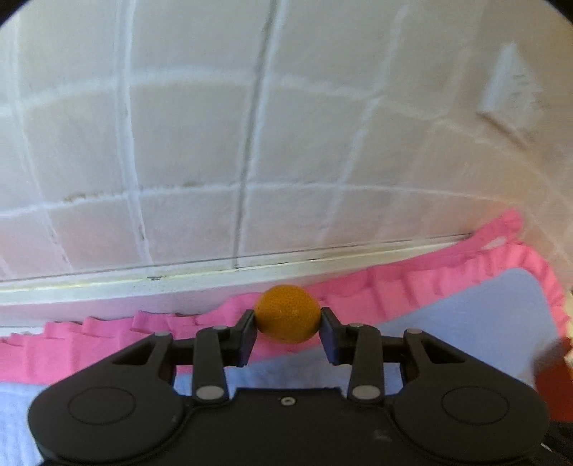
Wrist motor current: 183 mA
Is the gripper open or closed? Partly open, with a gap between the fingertips
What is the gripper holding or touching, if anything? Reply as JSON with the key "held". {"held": "small round orange fruit"}
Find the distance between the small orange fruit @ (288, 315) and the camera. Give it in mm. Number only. 135
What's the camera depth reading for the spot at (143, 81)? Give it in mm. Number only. 103
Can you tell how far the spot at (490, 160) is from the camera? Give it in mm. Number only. 238
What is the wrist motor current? The wrist motor current is 183 mA.
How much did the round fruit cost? I can't tell its price from a photo.
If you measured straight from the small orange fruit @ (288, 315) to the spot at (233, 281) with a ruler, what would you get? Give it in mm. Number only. 103
